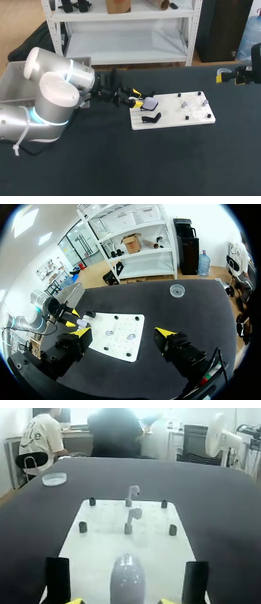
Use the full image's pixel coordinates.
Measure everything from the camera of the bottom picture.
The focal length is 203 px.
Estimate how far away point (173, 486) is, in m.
0.444
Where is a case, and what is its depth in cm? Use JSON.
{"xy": [128, 590], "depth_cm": 11.7}
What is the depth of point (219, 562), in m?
0.225
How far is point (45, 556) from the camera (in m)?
0.234
